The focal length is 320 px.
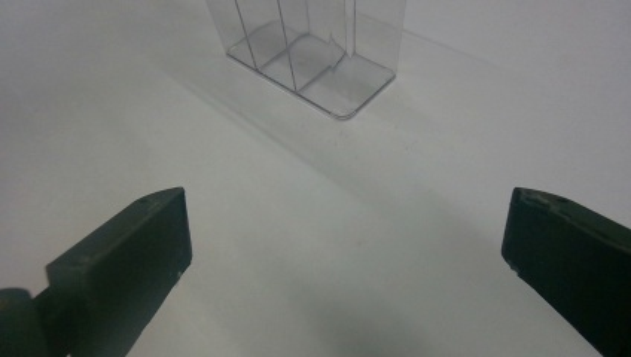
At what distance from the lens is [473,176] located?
0.173 m

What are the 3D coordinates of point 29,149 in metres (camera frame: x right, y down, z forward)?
(-0.197, -0.020, 0.221)

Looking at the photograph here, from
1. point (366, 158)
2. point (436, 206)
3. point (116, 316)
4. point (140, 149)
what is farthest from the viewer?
point (140, 149)

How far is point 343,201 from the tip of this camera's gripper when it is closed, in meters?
0.061

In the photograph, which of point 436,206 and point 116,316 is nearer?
point 116,316

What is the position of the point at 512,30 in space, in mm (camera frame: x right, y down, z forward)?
(146, -109, 237)

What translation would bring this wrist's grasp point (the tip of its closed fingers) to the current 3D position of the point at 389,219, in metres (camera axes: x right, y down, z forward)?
(0.029, 0.015, 0.052)

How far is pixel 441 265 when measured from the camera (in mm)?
148

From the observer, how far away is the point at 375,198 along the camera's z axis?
171mm

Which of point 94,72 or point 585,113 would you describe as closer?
point 585,113

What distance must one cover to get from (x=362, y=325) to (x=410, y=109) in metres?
0.132

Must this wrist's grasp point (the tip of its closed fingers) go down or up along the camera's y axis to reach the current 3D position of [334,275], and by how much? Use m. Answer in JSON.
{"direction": "down", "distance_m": 0.039}

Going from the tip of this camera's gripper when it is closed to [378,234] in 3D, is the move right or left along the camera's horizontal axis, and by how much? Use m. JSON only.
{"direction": "right", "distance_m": 0.023}

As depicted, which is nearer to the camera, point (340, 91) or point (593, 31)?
point (340, 91)

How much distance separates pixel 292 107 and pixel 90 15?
26.0cm

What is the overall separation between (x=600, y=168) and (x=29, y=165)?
1.116 feet

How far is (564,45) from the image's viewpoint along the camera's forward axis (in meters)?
0.222

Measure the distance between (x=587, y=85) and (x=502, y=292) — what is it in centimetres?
15.1

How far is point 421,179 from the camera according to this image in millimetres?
175

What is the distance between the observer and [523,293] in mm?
138

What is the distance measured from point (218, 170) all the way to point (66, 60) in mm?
204

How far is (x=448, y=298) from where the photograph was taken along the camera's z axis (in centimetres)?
14.0

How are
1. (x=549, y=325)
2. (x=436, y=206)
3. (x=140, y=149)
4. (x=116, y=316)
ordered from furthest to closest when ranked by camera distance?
(x=140, y=149)
(x=436, y=206)
(x=549, y=325)
(x=116, y=316)

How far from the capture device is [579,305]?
0.224ft

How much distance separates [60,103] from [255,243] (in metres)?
0.205

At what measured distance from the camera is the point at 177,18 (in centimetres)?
30.0

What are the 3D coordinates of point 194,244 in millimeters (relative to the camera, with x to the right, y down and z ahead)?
(-62, 35, 167)
